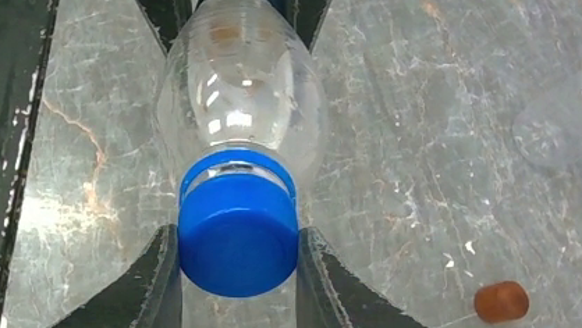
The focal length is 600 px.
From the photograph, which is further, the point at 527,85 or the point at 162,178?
the point at 527,85

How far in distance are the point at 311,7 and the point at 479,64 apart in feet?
1.327

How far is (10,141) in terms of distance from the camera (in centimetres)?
41.7

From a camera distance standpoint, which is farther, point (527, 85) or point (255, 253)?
point (527, 85)

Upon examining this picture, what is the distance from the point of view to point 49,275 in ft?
1.291

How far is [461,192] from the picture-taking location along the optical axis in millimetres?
518

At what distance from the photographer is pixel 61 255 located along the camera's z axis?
0.401 meters

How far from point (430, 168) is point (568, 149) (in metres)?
0.115

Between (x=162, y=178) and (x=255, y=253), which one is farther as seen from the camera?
(x=162, y=178)

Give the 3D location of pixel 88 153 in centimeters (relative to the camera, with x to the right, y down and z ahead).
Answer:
(-14.9, -0.8, 43.1)

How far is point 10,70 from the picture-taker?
1.423ft

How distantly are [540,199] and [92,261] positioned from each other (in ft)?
1.249

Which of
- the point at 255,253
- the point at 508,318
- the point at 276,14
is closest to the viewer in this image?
the point at 255,253

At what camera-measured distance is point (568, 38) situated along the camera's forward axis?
62.4cm

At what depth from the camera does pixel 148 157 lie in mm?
444

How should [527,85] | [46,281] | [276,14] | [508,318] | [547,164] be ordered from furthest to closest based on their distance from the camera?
[527,85]
[547,164]
[508,318]
[46,281]
[276,14]

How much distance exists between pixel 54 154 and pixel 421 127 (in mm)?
302

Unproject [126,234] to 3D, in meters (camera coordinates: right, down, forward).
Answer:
(-0.117, 0.050, 0.419)

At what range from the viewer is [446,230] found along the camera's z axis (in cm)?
50.0

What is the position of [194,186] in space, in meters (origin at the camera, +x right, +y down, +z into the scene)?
(-0.024, 0.006, 0.144)

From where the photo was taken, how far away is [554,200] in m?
0.545

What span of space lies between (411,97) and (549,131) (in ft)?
0.383

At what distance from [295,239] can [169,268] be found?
3.5 cm
